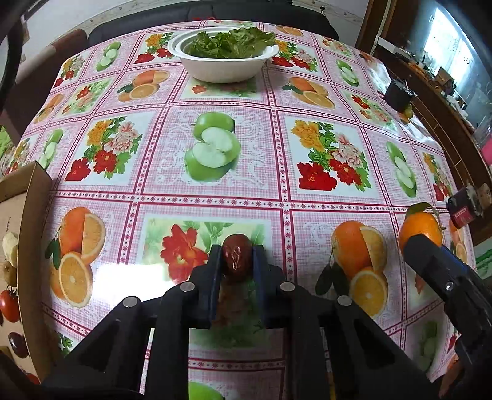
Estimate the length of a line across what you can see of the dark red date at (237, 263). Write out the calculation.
Actual span ~ 3.1 cm
Opposite edges: (237, 234), (237, 282)
Span in pixels = 282 - 234 = 48 px
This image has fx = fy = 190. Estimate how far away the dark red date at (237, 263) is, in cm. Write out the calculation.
Depth = focal length * actual span / span in pixels = 190 * 3.1 / 48 = 12.3 cm
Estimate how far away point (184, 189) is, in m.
0.148
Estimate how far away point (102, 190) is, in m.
0.142
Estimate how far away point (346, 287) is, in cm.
11.8
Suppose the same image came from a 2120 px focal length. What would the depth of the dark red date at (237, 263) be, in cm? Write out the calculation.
Depth = focal length * actual span / span in pixels = 2120 * 3.1 / 48 = 136.9 cm
